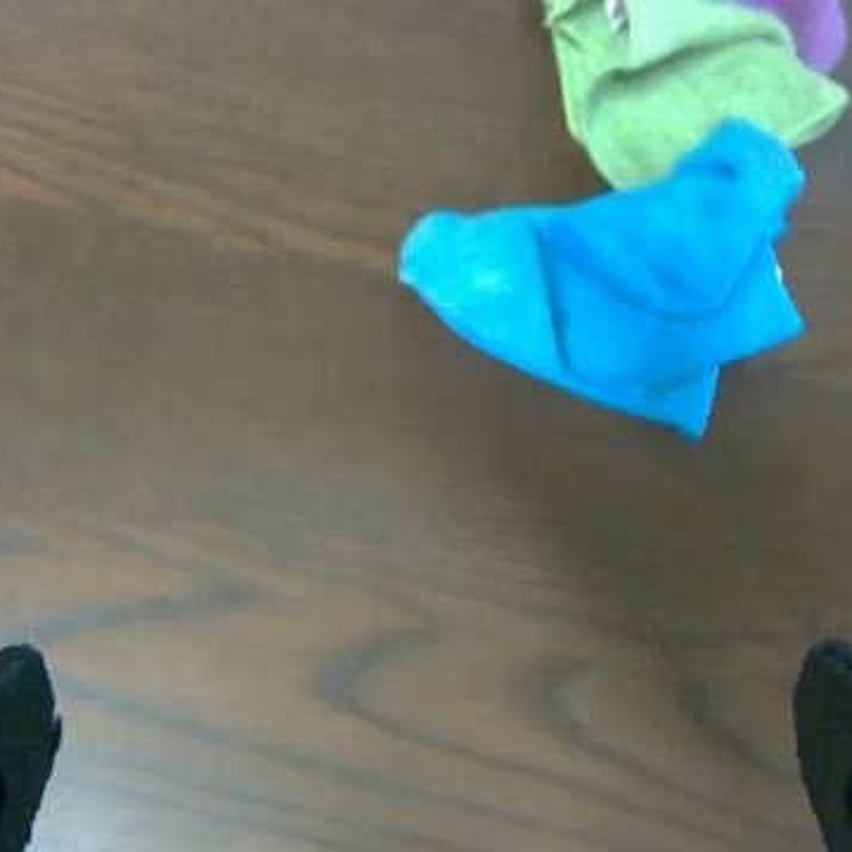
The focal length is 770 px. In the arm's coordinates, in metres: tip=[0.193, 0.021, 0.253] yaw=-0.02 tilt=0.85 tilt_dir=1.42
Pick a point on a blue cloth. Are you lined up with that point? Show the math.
Blue cloth: pixel (616, 292)
Spot straight below the gripper: (325, 743)
Gap right in the image ≈ 0.144 m
Gap up in the image ≈ 0.229 m
Image right, in the arm's axes = (cos(yaw), sin(yaw)) = (cos(-0.02), sin(-0.02)) = (1.000, -0.020)
Image up, in the arm's axes = (-sin(yaw), cos(yaw)) = (0.020, 1.000)
Move = gap right × image right + gap up × image up = 0.144 × (1.000, -0.020) + 0.229 × (0.020, 1.000) = (0.149, 0.226) m
Goal = tip + move = (0.193, 0.021) + (0.149, 0.226) = (0.342, 0.247) m
Distance to move = √(0.149² + 0.226²) = 0.271 m
Lined up (within 0.02 m)? 0.271 ≥ 0.02, so no
